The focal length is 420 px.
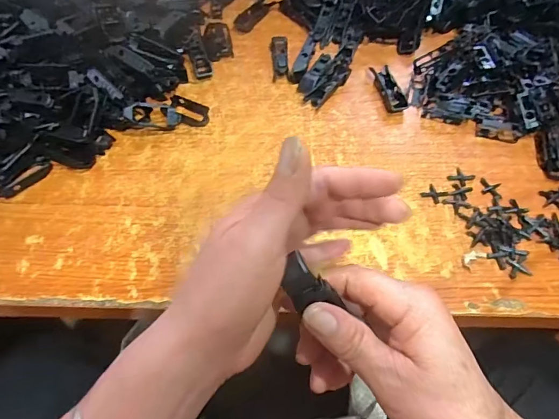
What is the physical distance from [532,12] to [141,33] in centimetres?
43.0

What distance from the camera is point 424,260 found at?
342mm

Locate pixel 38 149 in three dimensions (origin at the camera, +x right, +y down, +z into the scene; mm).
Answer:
(-217, -54, 380)

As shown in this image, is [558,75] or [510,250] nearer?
[510,250]

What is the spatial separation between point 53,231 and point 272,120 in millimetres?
223

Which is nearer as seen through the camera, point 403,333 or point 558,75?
point 403,333

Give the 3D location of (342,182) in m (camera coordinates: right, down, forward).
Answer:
(0.036, -0.015, 0.241)

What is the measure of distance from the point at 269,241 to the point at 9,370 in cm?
37.2

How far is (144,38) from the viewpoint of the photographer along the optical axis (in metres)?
0.412

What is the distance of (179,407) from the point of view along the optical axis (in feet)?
0.706

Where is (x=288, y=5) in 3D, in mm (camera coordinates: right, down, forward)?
(11, -254, 527)

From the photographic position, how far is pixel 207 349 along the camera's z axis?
209mm

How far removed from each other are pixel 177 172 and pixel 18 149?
137 mm

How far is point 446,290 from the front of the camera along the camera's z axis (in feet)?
1.076

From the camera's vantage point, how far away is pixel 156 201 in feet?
1.210

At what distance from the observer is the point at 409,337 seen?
0.724 ft

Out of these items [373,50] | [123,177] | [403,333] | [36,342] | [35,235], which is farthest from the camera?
[373,50]

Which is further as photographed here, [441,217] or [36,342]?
[36,342]

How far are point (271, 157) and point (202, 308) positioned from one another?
21.7 centimetres

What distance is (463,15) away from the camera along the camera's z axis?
497mm

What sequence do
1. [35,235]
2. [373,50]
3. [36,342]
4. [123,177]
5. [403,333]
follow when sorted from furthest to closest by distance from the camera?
[373,50] → [36,342] → [123,177] → [35,235] → [403,333]

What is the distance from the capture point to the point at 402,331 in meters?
0.224

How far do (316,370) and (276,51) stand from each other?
354 millimetres
